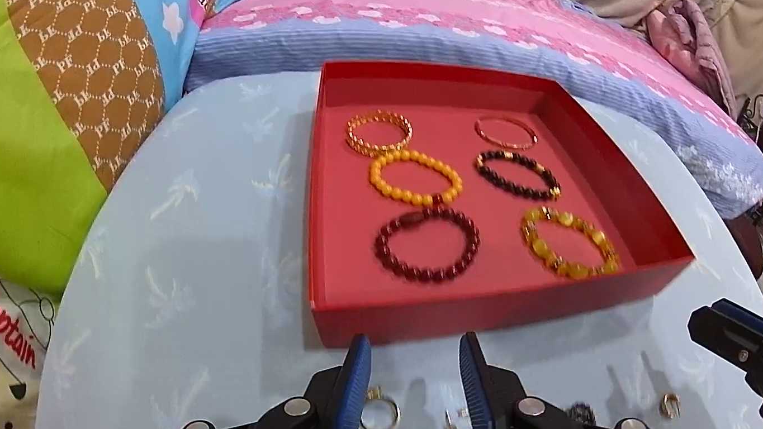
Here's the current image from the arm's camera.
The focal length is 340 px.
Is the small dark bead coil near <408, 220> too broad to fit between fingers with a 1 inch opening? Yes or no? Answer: yes
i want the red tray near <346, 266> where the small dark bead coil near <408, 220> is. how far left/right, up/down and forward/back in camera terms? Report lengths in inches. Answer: 1.4 to the right / 1.1 up / 0.8 forward
